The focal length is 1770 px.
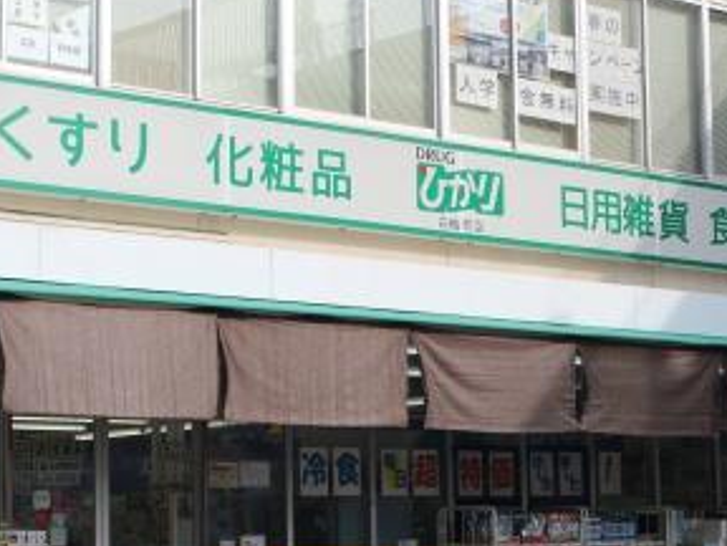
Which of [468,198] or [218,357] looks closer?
[218,357]

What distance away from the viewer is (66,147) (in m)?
15.4

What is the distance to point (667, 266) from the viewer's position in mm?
19626

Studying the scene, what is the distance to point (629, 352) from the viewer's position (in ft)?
57.5

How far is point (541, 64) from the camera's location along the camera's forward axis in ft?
62.7

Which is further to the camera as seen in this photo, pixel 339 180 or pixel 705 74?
pixel 705 74

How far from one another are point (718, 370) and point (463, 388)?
3.50 metres

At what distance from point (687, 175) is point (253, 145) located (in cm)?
588

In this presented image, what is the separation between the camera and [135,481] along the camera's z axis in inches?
636

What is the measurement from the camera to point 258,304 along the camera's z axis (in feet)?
49.5

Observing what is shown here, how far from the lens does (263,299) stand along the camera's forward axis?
1510 cm

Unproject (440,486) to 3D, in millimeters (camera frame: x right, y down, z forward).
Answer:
(790, 2197, 18147)

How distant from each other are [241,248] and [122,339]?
142 cm

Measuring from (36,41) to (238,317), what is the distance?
9.96 ft

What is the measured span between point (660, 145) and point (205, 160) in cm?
612

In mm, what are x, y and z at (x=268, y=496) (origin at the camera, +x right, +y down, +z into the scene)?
(-901, 2128, 16875)

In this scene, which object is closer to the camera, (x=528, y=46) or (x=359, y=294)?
(x=359, y=294)

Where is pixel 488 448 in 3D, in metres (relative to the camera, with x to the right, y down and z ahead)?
(1.32, 1.86, 18.63)

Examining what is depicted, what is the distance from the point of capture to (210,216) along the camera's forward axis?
16.3 metres

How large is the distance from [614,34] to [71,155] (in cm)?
705

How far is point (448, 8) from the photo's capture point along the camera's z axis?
18.4m
